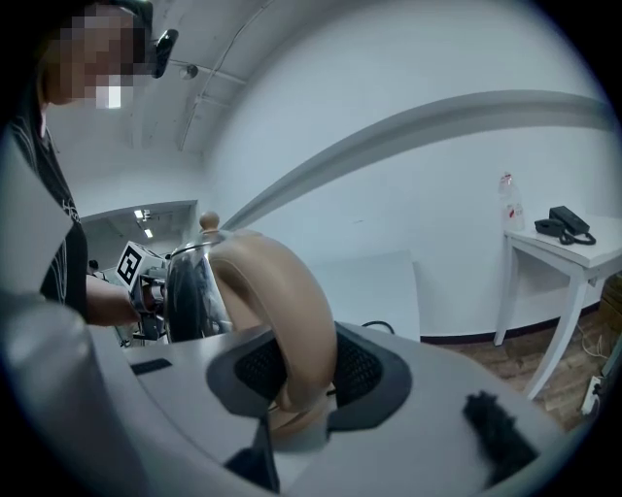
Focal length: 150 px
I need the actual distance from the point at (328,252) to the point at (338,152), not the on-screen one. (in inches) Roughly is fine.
The estimated distance from the point at (338,152) to the point at (328,252) is 29 inches.
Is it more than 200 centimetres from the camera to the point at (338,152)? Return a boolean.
False
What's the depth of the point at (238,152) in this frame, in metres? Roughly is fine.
The point at (238,152) lies at roughly 1.36 metres from the camera.
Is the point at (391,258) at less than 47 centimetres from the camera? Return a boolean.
False
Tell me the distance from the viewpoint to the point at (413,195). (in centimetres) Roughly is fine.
From where the picture was taken, the point at (413,195) is about 71 centimetres away.
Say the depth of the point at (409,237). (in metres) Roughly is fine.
The camera sees the point at (409,237) at a depth of 0.77 metres.
